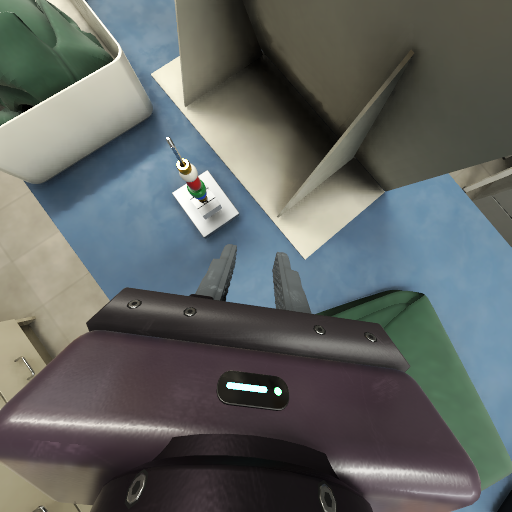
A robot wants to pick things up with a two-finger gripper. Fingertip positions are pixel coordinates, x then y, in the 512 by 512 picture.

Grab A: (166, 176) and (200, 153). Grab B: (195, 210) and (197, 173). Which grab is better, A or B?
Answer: A

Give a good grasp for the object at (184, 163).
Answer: [[159, 172], [205, 158]]

